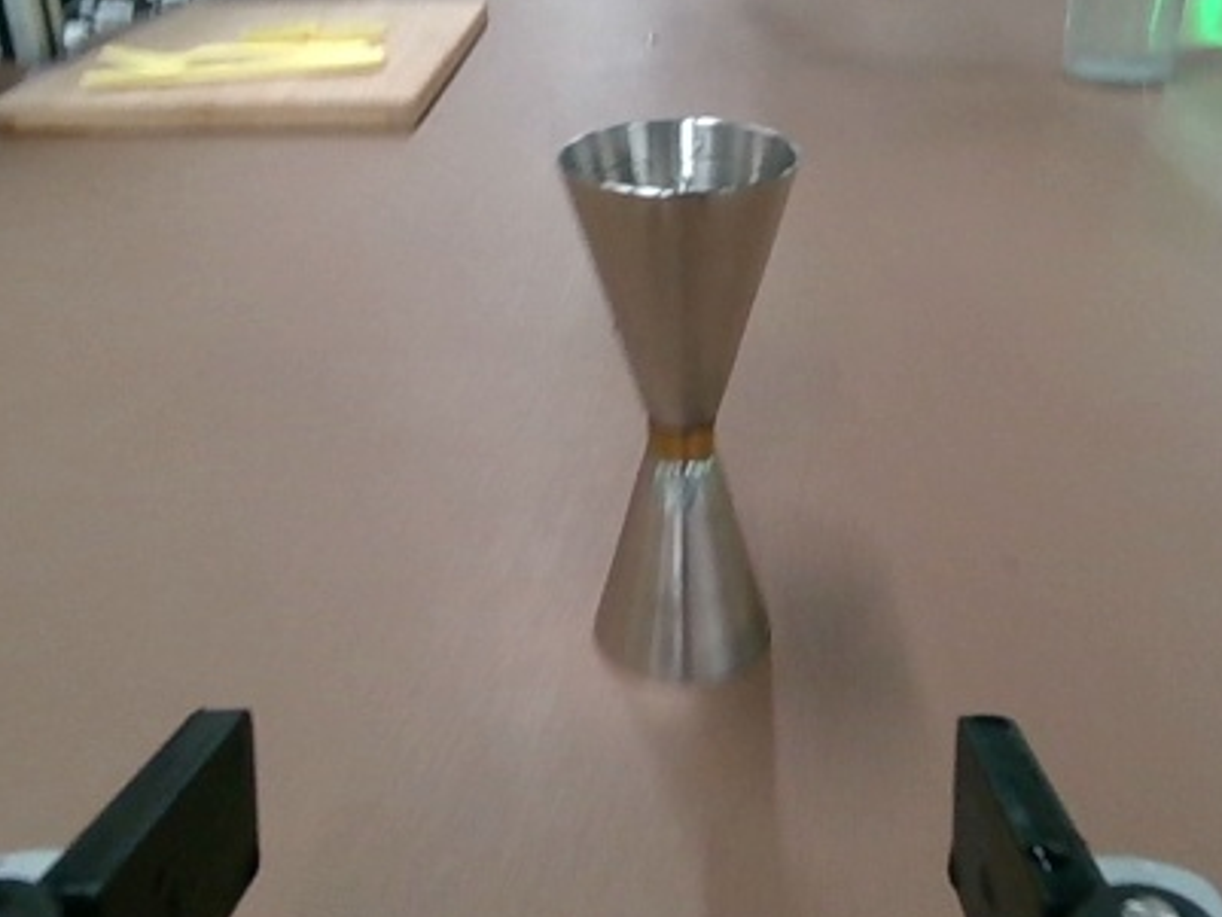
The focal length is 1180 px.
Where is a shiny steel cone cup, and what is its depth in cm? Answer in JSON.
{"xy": [678, 199], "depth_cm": 21.3}
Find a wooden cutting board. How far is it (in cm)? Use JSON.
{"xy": [434, 31], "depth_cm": 84.3}
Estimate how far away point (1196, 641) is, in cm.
27.3
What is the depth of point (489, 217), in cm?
53.4
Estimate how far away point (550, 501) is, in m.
0.33
